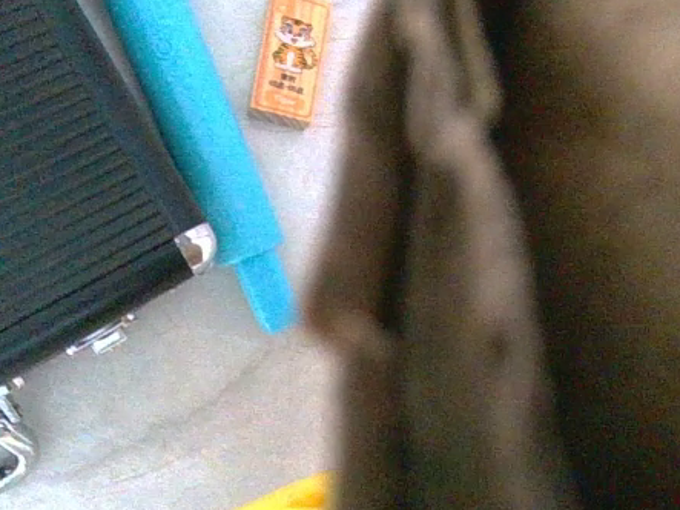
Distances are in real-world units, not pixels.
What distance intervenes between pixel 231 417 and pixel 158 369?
0.129 ft

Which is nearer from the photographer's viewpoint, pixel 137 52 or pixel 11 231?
pixel 11 231

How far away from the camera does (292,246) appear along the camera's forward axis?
0.29 meters

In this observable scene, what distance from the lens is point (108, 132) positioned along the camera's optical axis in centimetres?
20.9

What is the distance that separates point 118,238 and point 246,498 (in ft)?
0.46

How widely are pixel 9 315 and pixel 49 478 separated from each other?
0.316 ft

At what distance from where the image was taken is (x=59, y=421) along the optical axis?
0.844 feet

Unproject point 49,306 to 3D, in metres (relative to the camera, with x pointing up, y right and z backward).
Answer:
(-0.017, -0.095, -0.200)

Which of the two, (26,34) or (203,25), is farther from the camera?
(203,25)

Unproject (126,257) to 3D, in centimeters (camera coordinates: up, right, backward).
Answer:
(-0.1, -7.2, -20.7)

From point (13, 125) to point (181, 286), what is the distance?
0.328 feet

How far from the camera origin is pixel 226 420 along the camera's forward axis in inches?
10.89

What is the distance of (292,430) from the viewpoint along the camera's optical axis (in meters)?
0.28

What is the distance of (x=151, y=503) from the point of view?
0.869 ft

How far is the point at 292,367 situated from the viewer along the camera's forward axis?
28.7 centimetres

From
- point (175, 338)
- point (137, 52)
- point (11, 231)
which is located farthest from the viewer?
point (175, 338)

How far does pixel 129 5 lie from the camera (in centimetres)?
24.5

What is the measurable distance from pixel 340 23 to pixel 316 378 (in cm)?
17.6

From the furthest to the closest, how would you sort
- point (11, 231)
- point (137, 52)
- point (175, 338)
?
point (175, 338)
point (137, 52)
point (11, 231)

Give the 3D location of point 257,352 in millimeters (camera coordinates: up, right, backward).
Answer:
(-46, -39, -283)

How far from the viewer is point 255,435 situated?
28.0 centimetres

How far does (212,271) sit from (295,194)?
0.177 ft

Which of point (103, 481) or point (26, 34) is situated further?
point (103, 481)
